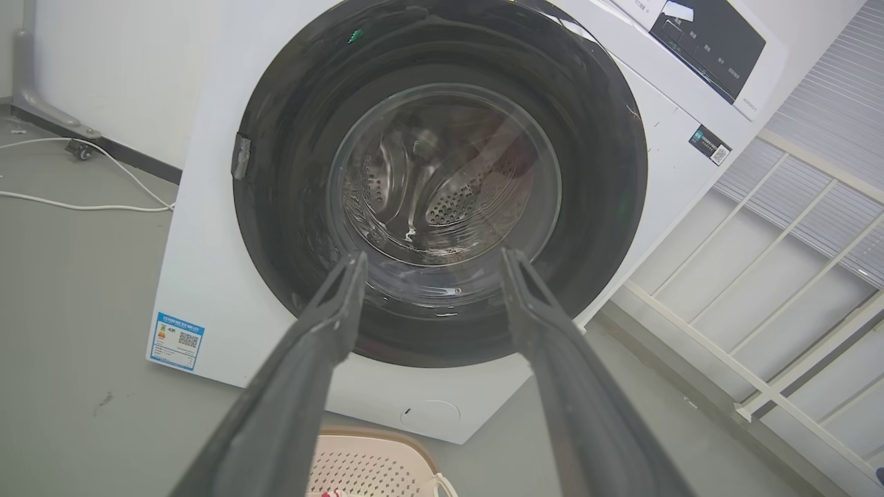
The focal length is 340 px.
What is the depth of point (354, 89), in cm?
35.9
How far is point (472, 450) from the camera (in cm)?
74.0
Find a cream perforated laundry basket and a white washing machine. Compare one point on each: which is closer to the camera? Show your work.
Cream perforated laundry basket: at (373, 463), depth ≈ 52.7 cm
White washing machine: at (428, 132), depth ≈ 43.3 cm
Comparison: 43.3 < 52.7
Closer to the camera: white washing machine
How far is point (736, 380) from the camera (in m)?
1.64
